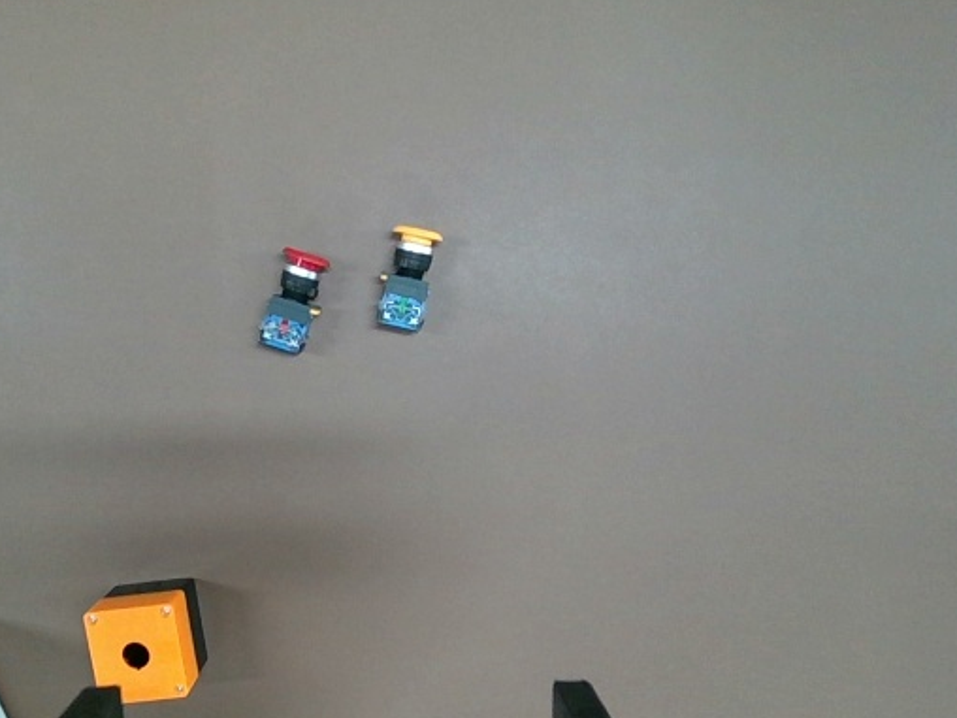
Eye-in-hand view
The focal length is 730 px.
How wide should I open the fingers to get around the orange box?
Options: 3.4 inches | 1.7 inches | 0.9 inches | 6.8 inches
3.4 inches
Could you estimate how far the red-capped button is from the camera?
Options: 22.0 inches | 10.5 inches | 46.0 inches
22.0 inches
